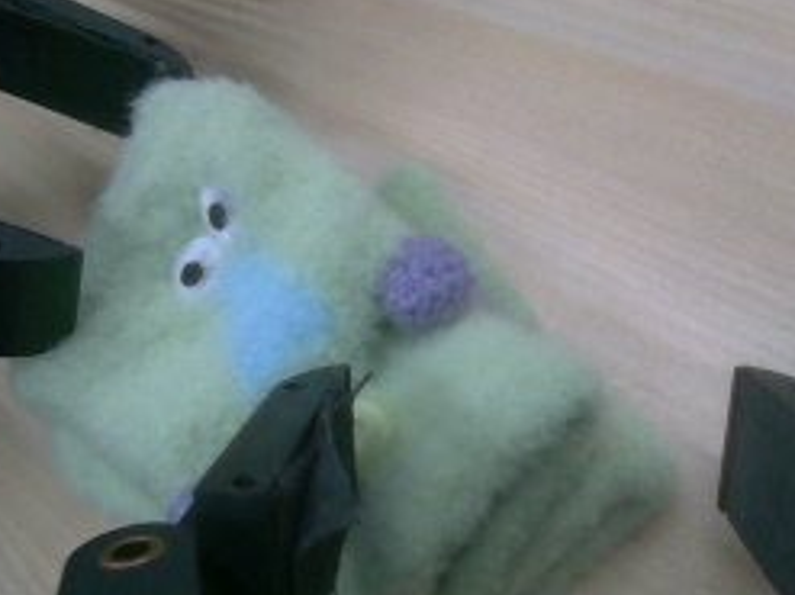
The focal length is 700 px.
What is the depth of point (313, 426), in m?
0.079
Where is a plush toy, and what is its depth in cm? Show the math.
Position in the image: (268, 271)
Edges: (97, 209), (566, 587)
Size in the image = √((566 - 97)² + (587 - 209)²) = 602 px
Physical size ≈ 10.8 cm
Depth = focal length · physical size / size in the image = 700 · 10.8 / 602 = 12.6 cm
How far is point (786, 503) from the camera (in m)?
0.082
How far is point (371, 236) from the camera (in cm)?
11.9
